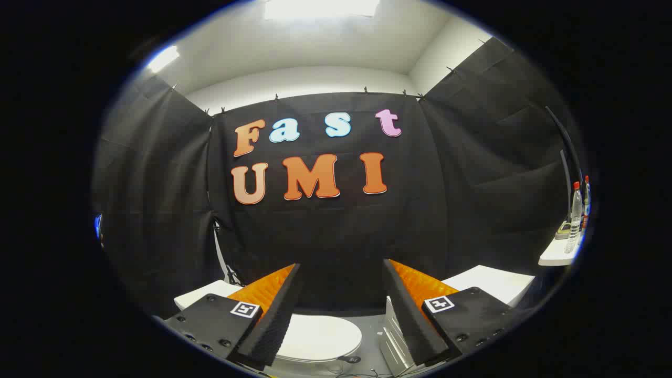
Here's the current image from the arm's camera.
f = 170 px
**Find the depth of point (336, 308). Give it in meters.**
1.149 m.

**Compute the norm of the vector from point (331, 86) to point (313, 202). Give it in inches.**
66.0 in.

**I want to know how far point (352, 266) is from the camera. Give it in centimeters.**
114.5 cm.

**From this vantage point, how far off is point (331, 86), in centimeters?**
169.7 cm.

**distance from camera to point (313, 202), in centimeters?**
117.3 cm.

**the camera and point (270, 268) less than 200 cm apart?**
Yes.

